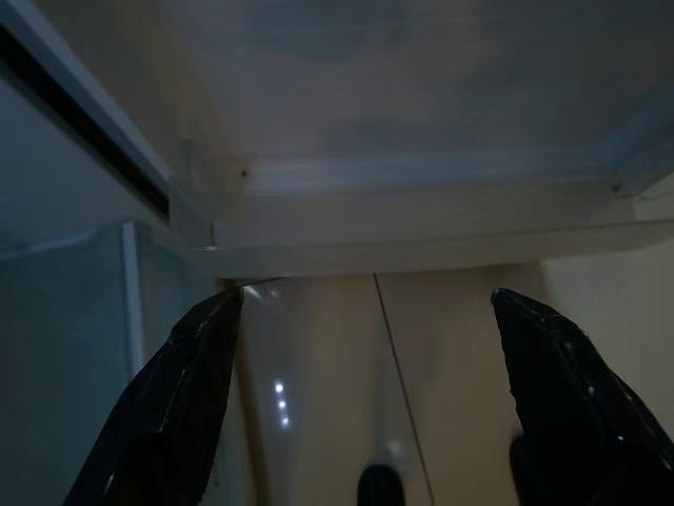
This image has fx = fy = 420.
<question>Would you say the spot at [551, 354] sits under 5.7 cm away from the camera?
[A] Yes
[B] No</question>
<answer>B</answer>
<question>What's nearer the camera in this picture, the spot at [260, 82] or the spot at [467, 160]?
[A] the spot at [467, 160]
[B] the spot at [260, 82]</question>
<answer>B</answer>
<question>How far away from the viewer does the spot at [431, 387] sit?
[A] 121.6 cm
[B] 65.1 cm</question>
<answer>B</answer>
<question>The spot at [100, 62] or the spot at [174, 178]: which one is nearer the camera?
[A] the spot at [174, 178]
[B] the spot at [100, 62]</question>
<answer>B</answer>
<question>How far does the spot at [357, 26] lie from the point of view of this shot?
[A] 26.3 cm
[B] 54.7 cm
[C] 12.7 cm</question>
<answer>A</answer>
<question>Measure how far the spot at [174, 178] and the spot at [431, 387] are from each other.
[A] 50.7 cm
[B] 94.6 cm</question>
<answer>A</answer>
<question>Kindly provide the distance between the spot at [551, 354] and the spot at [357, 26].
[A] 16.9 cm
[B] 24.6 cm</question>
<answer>B</answer>
